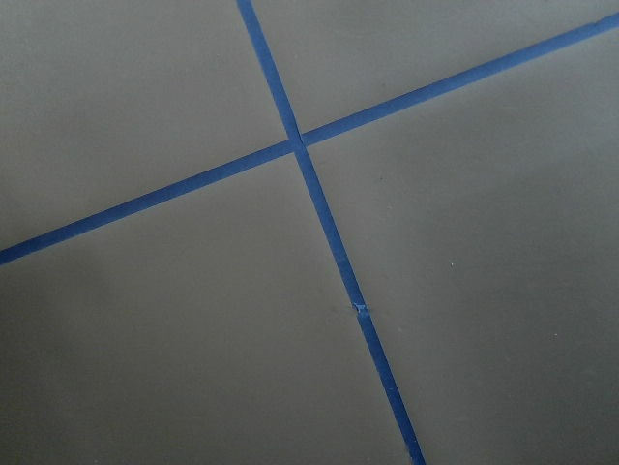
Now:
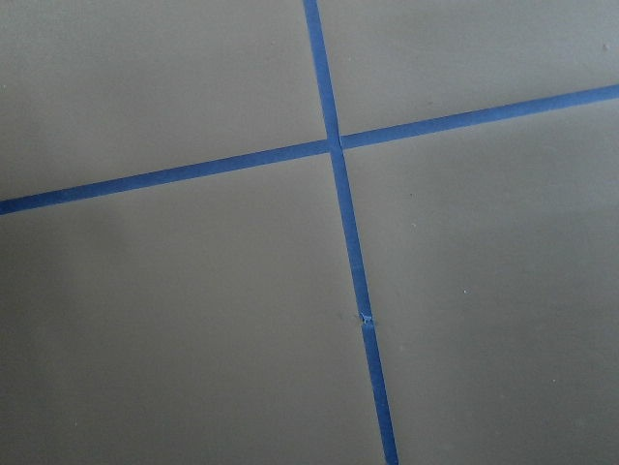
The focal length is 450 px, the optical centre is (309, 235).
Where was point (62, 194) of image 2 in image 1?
[39, 241]
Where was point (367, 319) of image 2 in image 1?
[360, 308]
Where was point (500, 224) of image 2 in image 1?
[474, 191]
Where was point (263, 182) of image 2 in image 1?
[234, 193]
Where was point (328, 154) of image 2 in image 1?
[292, 154]
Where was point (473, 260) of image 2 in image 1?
[454, 231]
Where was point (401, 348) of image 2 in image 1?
[400, 330]
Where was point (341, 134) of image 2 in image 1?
[302, 131]
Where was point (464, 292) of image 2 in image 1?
[451, 264]
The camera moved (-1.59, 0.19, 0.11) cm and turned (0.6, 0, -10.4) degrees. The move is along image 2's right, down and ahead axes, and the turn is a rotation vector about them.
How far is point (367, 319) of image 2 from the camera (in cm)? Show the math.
Match in image 1: (360, 308)
Lens distortion: small
Without the rotation = (360, 308) rotated by (-0.6, 0, 10.4) degrees = (346, 321)
Parallax in x = 346 - 367 = -21 px
Pixels from centre = 346 - 309 = 37 px
Depth = (focal length * move right - pixels from centre * move ahead) / parallax = (450 * (-1.59) - 37 * 0.11) / (-21) = (-715.5 - 4.07) / (-21) = -719.57 / (-21) = 34.3 cm
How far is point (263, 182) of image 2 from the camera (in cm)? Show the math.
Match in image 1: (234, 193)
Lens distortion: small
Without the rotation = (234, 193) rotated by (-0.6, 0, 10.4) degrees = (242, 185)
Parallax in x = 242 - 263 = -21 px
Pixels from centre = 242 - 309 = -67 px
Depth = (focal length * move right - pixels from centre * move ahead) / parallax = (450 * (-1.59) - (-67) * 0.11) / (-21) = (-715.5 - (-7.37)) / (-21) = -708.13 / (-21) = 33.7 cm
